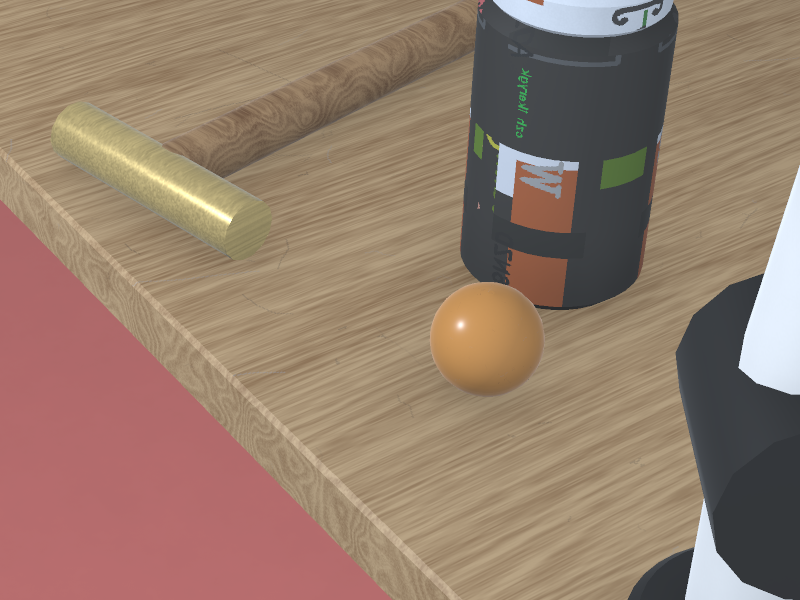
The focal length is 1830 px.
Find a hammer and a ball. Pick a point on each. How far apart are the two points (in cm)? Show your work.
Hammer: at (252, 133), depth: about 79.5 cm
Ball: at (487, 339), depth: about 66.0 cm
Difference across the image: about 12.9 cm
Depth difference = 79.5 - 66.0 = 13.5 cm
Straight-line distance = sqrt(difference across the image^2 + depth difference^2) = sqrt(12.9^2 + 13.5^2) = 18.7 cm
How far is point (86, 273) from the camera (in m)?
0.775
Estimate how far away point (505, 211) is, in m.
0.709
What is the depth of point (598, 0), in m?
0.652
